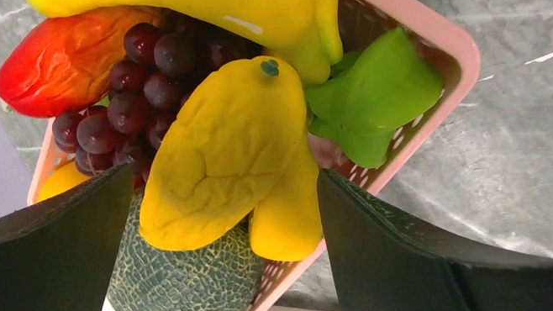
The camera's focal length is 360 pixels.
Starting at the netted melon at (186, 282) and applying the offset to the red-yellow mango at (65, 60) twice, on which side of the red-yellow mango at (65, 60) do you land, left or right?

left

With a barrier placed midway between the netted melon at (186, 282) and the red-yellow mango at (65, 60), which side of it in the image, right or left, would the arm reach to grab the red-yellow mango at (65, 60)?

left

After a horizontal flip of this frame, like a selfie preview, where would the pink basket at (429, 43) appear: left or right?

left

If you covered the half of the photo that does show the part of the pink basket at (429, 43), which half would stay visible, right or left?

left

